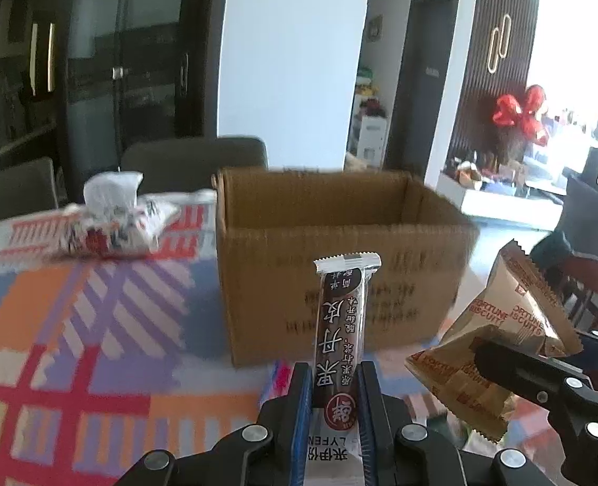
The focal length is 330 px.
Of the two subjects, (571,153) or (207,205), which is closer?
(207,205)

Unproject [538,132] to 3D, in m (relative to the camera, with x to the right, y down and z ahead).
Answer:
(1.820, -0.960, 1.929)

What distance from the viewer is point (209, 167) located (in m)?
0.73

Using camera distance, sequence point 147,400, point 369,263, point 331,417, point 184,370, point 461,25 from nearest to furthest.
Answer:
1. point 331,417
2. point 369,263
3. point 147,400
4. point 184,370
5. point 461,25

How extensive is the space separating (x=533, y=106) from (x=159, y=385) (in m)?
3.02

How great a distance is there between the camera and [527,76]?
1986mm

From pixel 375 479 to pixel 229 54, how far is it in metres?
1.45

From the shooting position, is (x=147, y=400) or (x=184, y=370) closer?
(x=147, y=400)

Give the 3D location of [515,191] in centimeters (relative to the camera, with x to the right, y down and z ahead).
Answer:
(170.8, -47.7, 216.9)

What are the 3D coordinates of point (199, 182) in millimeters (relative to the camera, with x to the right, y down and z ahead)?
(-234, -146, 728)

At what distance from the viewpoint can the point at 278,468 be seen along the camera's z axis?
0.07 meters

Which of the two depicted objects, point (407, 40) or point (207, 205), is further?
point (407, 40)

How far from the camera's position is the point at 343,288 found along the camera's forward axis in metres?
0.14

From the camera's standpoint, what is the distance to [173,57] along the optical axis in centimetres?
122.4

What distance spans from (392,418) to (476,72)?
2723 mm

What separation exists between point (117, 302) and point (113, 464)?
222 millimetres

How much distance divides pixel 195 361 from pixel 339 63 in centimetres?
137.0

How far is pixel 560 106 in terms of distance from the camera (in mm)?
2136

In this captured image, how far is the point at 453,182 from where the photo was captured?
2224 mm

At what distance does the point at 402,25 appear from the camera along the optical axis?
9.517 ft

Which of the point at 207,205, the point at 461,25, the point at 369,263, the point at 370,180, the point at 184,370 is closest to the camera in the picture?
the point at 369,263

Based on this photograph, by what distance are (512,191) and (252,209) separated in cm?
251.2

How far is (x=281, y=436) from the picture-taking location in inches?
3.02
